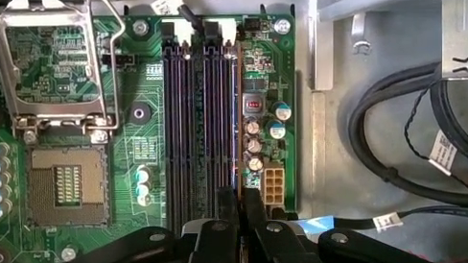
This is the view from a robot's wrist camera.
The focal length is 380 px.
[request] Which sideways nudge to the bare processor socket near (x=68, y=182) is the risky one with the white latches near (x=228, y=29) nearby, right or left from the camera's view?
[reply] Right.
[request] If y increases upward from the bottom of the image, is the y of the white latches near (x=228, y=29) minus the y of the bare processor socket near (x=68, y=182) negative or positive?
[reply] Positive.
[request] To pass between the bare processor socket near (x=68, y=182) and the white latches near (x=228, y=29) without going around either, which side of the bare processor socket near (x=68, y=182) should the fingers skim past, left or right?
[reply] Right.
[request] If you crop this photo from the top edge downward, is the white latches near (x=228, y=29) the last of the two to be cut away, compared with the bare processor socket near (x=68, y=182)?
[reply] No.
